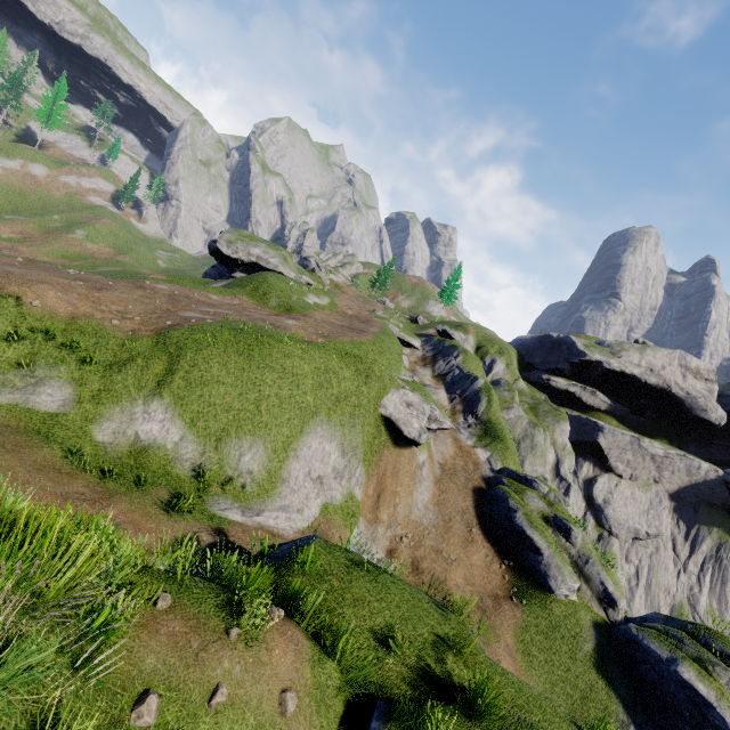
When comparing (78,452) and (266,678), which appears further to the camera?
(78,452)

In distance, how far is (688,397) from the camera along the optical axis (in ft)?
154

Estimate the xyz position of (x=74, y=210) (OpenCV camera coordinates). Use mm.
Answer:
(-56567, -30117, 71125)

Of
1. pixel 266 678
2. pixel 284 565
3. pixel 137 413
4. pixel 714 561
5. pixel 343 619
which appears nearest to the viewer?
pixel 266 678

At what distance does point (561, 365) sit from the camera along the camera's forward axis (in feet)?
167

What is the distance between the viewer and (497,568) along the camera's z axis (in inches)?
758

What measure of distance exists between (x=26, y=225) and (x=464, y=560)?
81.5 metres

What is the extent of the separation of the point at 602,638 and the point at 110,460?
22185 millimetres

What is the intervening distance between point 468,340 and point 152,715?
53.3 metres

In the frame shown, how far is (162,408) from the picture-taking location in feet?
48.0

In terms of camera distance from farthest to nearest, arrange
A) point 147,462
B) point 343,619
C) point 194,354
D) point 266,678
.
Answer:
point 194,354 → point 147,462 → point 343,619 → point 266,678

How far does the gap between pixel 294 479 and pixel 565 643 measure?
46.5 ft

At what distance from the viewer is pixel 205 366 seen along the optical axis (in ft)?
52.7

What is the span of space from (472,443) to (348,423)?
13585 millimetres

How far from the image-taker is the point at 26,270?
56.3 ft

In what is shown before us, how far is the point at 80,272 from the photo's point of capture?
2338 centimetres

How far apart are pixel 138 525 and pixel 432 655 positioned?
8.70 m

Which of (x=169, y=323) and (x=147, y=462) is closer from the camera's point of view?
(x=147, y=462)

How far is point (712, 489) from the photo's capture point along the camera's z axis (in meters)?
46.0

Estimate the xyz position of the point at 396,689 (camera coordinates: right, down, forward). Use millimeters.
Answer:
(594, 6147, 6914)

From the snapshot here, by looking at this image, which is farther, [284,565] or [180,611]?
[284,565]

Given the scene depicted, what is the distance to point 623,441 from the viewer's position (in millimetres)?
46219

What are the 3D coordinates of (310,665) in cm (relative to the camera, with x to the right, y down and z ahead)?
(-95, 528, 641)
